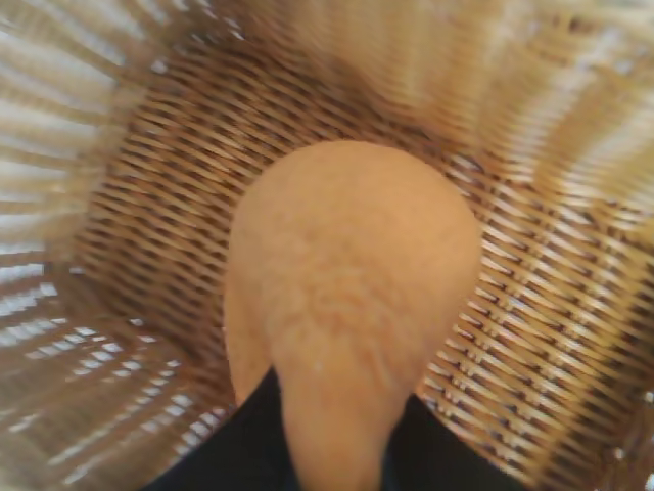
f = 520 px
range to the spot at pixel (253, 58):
0.201 meters
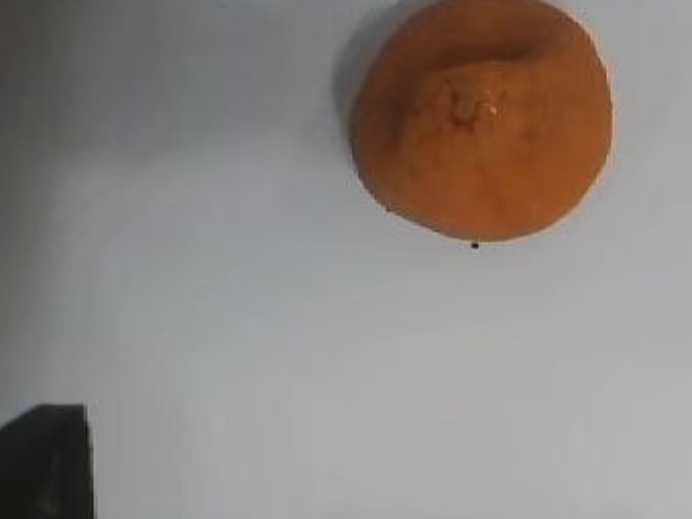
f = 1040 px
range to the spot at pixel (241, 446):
0.386 meters
